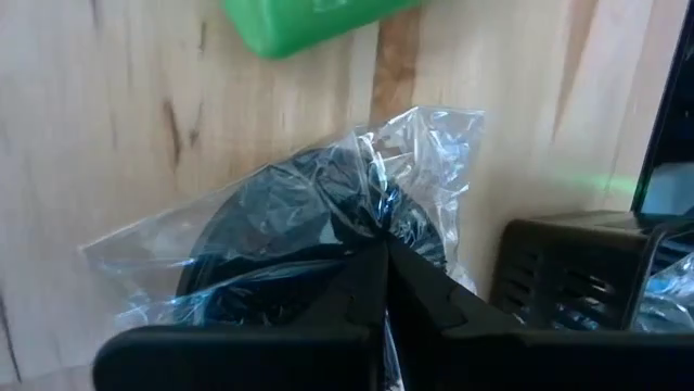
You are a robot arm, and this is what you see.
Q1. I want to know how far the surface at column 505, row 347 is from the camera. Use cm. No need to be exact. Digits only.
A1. 4

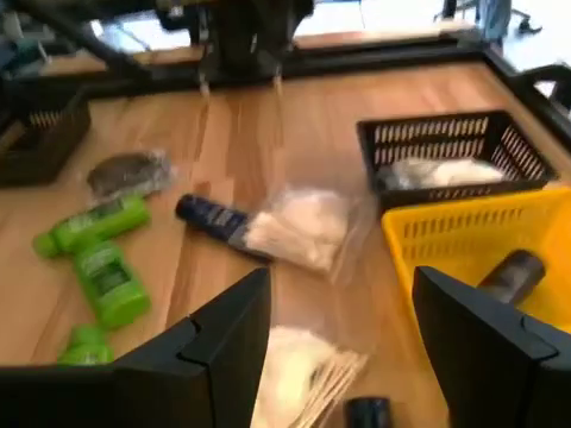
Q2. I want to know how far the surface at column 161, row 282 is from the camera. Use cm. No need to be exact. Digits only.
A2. 33

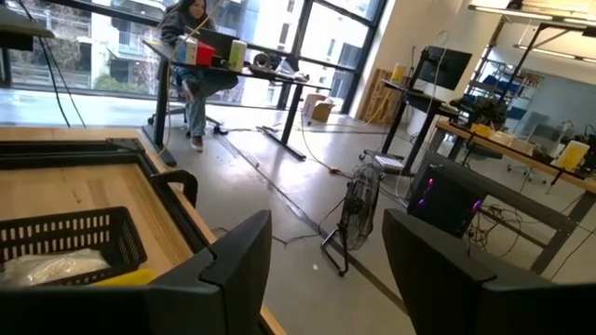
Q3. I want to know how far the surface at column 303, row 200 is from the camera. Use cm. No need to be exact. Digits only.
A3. 244

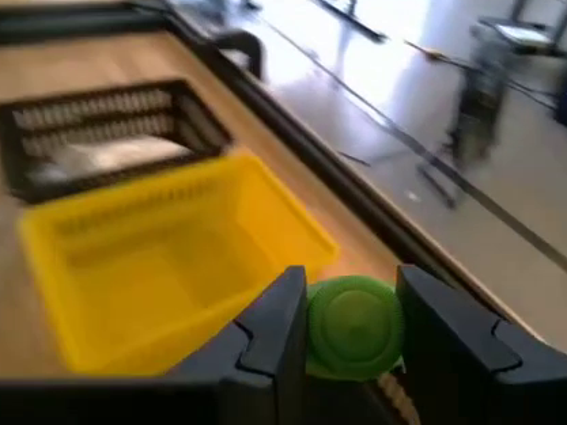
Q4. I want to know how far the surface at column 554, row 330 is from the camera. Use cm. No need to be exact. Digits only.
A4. 133

